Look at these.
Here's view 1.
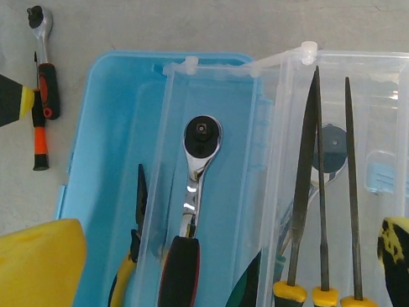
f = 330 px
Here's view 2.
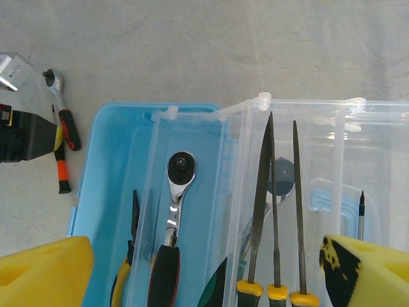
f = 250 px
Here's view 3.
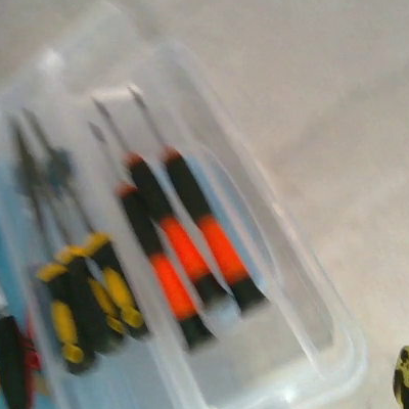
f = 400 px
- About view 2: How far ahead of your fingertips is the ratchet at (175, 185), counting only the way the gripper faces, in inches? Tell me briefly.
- The ratchet at (175, 185) is 4.5 inches ahead.
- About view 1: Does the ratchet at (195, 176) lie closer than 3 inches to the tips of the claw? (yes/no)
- No.
